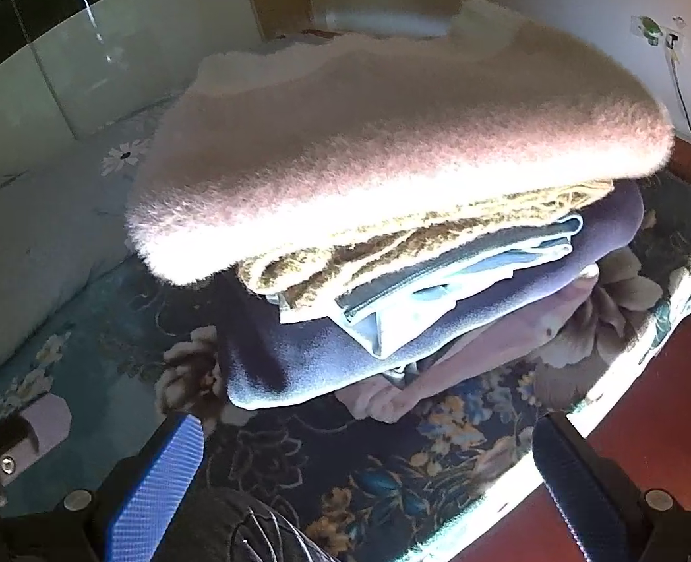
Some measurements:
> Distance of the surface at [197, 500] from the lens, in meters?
The surface at [197, 500] sits about 0.290 meters away.
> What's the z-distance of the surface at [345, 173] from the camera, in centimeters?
Roughly 18.5 centimeters.
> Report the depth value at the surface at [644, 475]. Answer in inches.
Roughly 23.6 inches from the viewpoint.
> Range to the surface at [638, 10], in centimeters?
The camera is 100.5 centimeters from the surface at [638, 10].
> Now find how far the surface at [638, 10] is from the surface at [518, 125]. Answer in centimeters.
167.6 centimeters or so.
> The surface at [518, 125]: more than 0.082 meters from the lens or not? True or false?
true
